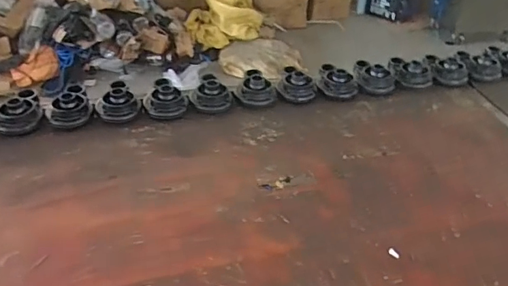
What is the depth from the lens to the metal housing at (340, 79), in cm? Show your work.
Edges: (317, 85), (358, 85)
Physical span across the view ≈ 12.4 cm
Span in pixels = 358 - 317 = 41 px
Focal length ≈ 460 px
Depth = focal length · physical span / span in pixels = 460 · 12.4 / 41 = 139.1 cm
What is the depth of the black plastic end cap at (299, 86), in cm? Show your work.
Edges: (276, 87), (316, 87)
Physical span across the view ≈ 11.9 cm
Span in pixels = 316 - 276 = 40 px
Depth = focal length · physical span / span in pixels = 460 · 11.9 / 40 = 136.8 cm
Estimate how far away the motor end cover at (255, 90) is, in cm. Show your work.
Edges: (233, 92), (276, 92)
Physical span across the view ≈ 12.5 cm
Span in pixels = 276 - 233 = 43 px
Depth = focal length · physical span / span in pixels = 460 · 12.5 / 43 = 133.7 cm
